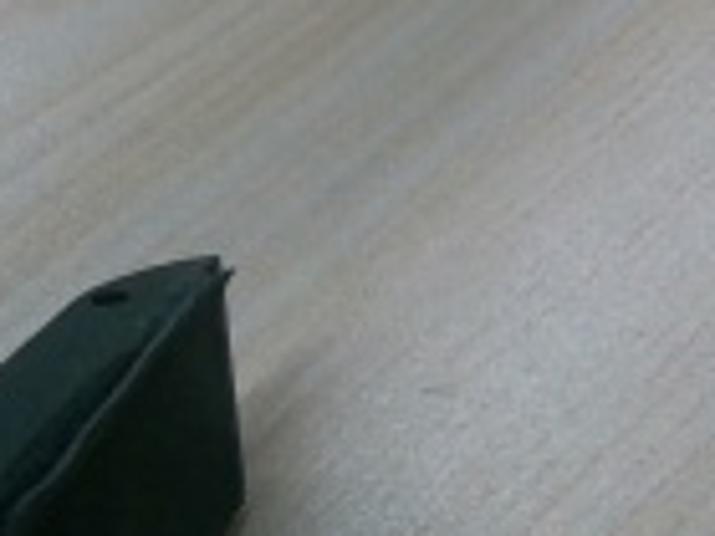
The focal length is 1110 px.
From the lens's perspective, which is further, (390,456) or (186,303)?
(390,456)

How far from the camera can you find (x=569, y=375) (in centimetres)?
10.7

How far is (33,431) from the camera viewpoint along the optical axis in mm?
69

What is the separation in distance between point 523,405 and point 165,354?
1.57 inches

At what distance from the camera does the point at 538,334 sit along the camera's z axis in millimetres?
110

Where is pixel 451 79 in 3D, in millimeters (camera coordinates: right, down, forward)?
(11, -22, 126)

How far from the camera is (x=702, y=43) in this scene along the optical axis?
0.407 ft

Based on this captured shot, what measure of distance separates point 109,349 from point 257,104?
0.185ft

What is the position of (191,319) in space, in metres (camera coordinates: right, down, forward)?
(-0.012, 0.004, 0.084)

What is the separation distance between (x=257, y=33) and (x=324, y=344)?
0.041 metres

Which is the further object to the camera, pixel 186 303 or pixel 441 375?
pixel 441 375

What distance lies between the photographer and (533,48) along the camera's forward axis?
0.127 m

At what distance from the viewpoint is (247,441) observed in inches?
4.30

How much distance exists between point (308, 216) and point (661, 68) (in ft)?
0.142

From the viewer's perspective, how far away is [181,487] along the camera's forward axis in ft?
0.268

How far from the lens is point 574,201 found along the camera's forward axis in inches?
4.59

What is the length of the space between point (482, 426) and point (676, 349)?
2.1 centimetres

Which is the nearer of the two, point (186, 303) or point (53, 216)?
point (186, 303)

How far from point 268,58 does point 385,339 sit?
39mm

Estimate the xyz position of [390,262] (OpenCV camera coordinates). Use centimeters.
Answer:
(0.4, -0.1, 11.6)

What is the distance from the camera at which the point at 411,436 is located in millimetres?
107
